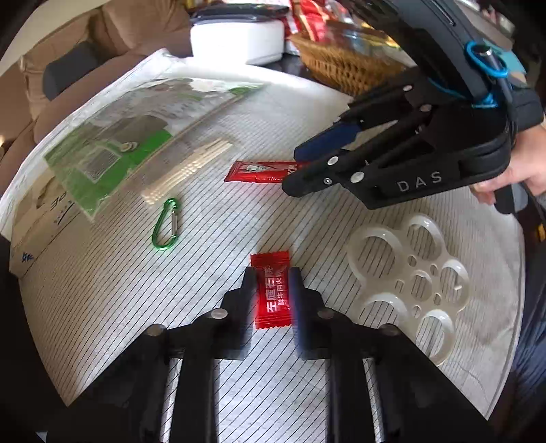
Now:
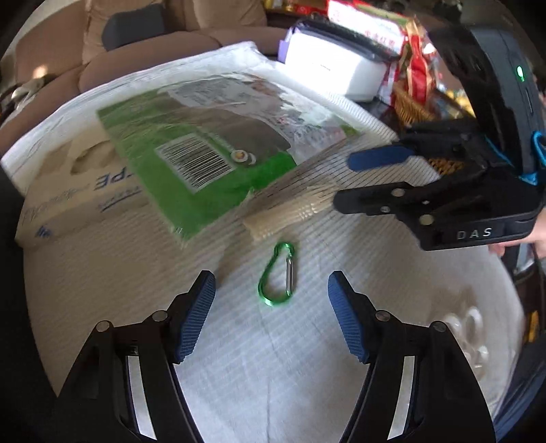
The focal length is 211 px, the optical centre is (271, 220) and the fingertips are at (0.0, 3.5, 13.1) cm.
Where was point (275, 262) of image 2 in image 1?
[164, 216]
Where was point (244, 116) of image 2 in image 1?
[136, 116]
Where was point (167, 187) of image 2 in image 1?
[81, 187]
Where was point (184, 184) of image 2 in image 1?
[90, 181]
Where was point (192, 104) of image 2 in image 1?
[106, 123]
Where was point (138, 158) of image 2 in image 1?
[68, 177]
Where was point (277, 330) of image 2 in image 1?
[167, 270]
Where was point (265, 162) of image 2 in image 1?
[144, 143]
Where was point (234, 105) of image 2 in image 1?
[132, 111]
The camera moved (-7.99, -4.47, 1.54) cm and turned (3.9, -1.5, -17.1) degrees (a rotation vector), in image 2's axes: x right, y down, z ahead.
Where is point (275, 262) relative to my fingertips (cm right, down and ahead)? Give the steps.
Match in image 1: (164, 216)
Lens distortion: too large to triangulate
Depth: about 13.9 cm
Right of the camera = (x - centre x) * depth / focal length = (275 - 271) * 13.9 / 211 = 0.3 cm
Down from the camera = (y - centre y) * depth / focal length = (262 - 220) * 13.9 / 211 = 2.8 cm
From the fingertips = (right, down, depth) - fingertips = (0.3, 2.8, 13.9) - (0.0, 3.5, 13.1) = (0.3, -0.7, 0.8) cm
Between the fingers? maybe
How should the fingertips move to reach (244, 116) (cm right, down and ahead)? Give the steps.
Match in image 1: (136, 116)
Lens distortion: too large to triangulate
Depth: about 17.6 cm
Right of the camera: about -2.5 cm
Down from the camera: about -9.6 cm
From the fingertips = (right, down, depth) - fingertips = (-2.5, -9.6, 17.6) - (0.0, 3.5, 13.1) = (-2.5, -13.1, 4.5) cm
Between the fingers? no
